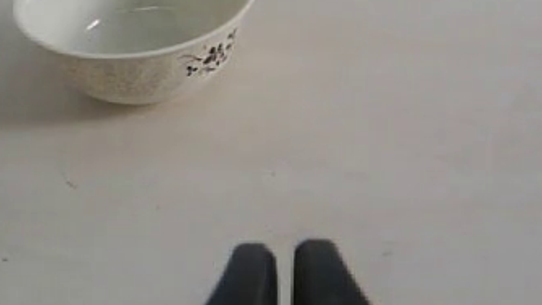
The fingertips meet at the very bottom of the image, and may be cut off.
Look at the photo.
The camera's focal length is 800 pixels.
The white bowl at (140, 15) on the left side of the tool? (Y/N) Y.
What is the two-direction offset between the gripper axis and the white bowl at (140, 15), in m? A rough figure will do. 0.08 meters to the left; 0.05 meters down.
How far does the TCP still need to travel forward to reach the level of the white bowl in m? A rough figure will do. 0.36 meters.
